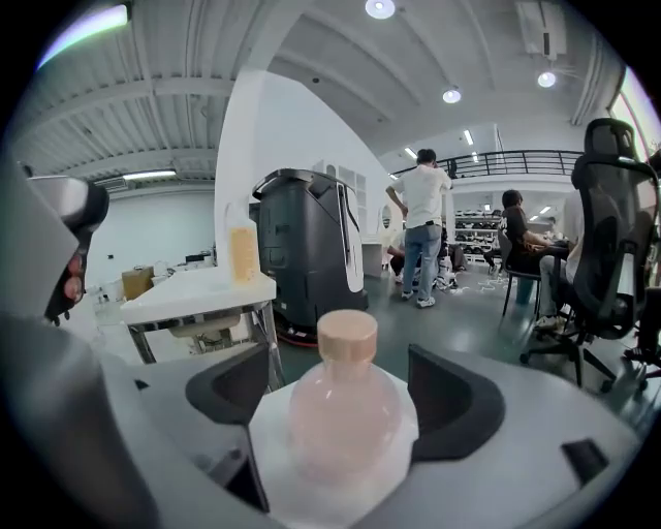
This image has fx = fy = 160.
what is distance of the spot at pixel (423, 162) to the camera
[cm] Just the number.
118.3
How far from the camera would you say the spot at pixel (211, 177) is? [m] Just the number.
2.968
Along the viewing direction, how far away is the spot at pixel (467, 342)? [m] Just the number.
0.779
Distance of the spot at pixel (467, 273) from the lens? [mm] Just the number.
2856
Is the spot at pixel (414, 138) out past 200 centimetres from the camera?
yes
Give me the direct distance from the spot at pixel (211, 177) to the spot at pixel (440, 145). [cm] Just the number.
748.1
